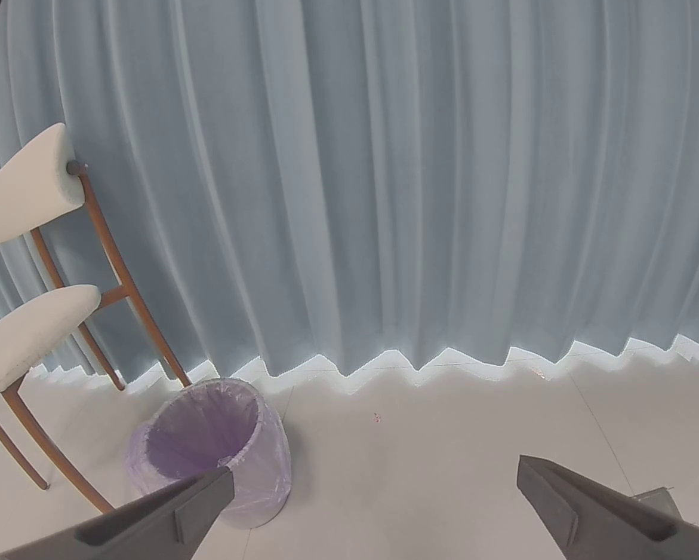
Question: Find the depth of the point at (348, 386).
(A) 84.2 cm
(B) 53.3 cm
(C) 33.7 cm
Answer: A

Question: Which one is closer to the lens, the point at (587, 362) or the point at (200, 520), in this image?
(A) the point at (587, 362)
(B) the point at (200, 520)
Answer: B

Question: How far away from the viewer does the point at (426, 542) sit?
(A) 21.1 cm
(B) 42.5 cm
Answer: B

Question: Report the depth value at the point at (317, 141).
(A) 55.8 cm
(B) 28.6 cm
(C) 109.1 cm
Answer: A

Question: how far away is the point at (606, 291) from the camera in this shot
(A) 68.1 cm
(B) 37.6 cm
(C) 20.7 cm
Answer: A

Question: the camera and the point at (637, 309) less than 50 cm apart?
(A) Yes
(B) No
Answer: B

